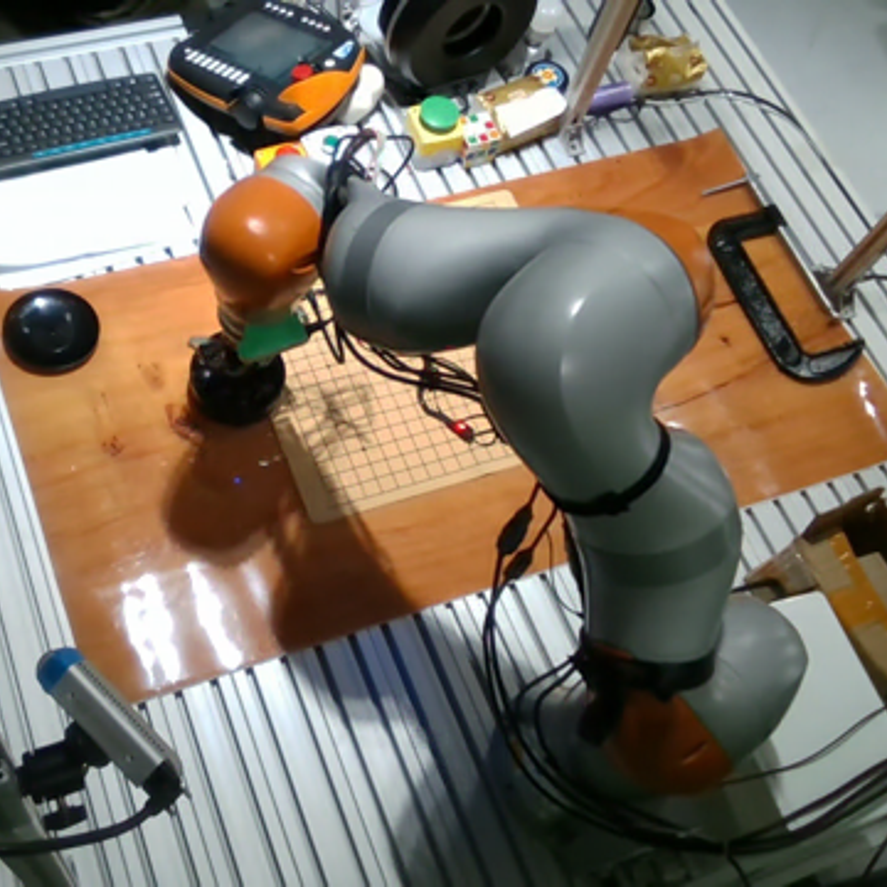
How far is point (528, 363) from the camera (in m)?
0.797
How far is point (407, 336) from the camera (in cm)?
95.3
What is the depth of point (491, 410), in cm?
84.5
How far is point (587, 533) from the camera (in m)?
0.916
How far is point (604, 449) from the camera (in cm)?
82.0
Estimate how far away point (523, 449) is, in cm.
84.8
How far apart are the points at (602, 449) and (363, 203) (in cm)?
32.7
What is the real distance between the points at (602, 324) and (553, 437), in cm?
8.8
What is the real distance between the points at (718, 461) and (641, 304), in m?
0.179
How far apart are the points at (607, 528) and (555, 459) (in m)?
0.098
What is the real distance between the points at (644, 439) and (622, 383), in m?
0.058
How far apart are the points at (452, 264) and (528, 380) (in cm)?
16.4
